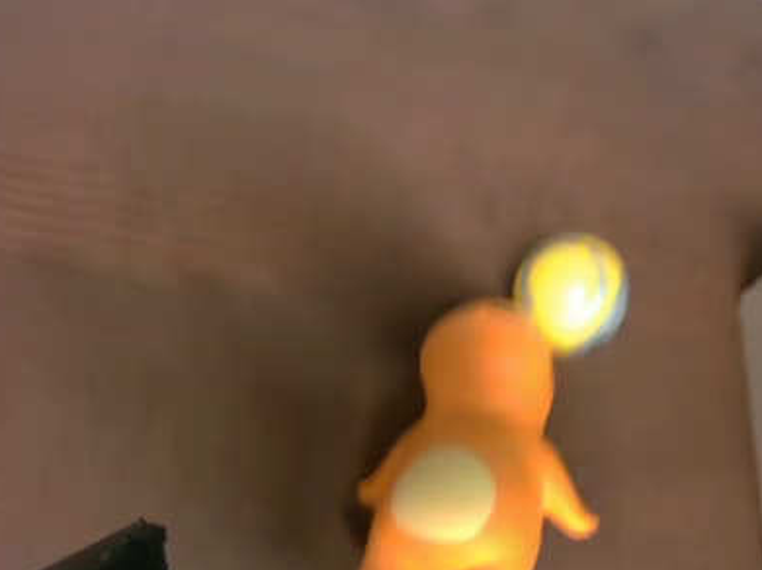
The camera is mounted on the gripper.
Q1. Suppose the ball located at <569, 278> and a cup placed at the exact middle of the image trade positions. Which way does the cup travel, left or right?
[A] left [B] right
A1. B

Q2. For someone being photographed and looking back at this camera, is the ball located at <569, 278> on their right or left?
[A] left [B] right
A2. A

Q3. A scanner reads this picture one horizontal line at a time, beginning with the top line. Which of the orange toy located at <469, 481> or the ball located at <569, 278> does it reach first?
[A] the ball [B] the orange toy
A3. A

